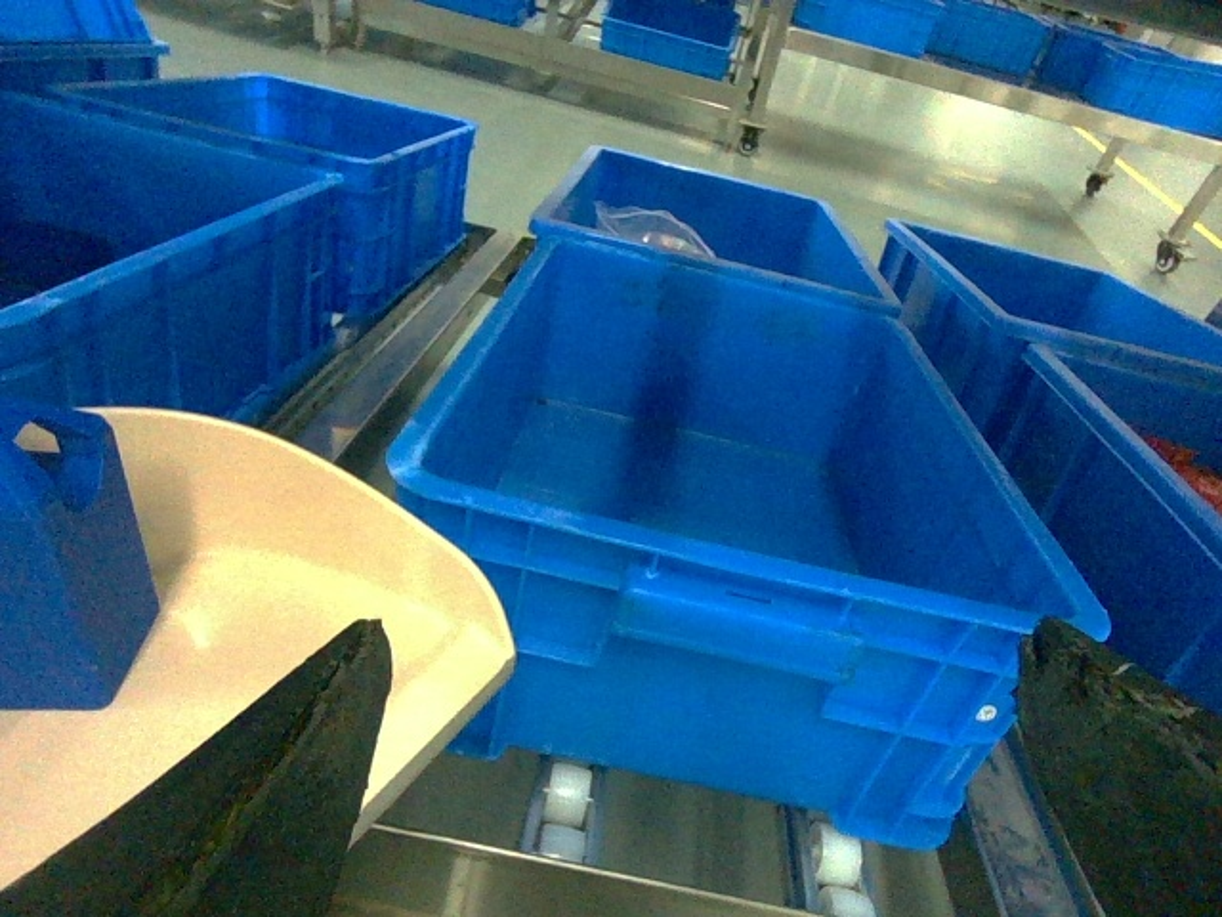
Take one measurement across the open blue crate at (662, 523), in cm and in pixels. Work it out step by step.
Physical span ≈ 31.1 cm
Edges: (388, 465), (1103, 617)
Span in pixels = √((1103 − 388)² + (617 − 465)²) = 731 px
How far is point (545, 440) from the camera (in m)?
0.684
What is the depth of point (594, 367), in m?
0.718
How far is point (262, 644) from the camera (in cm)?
26.6
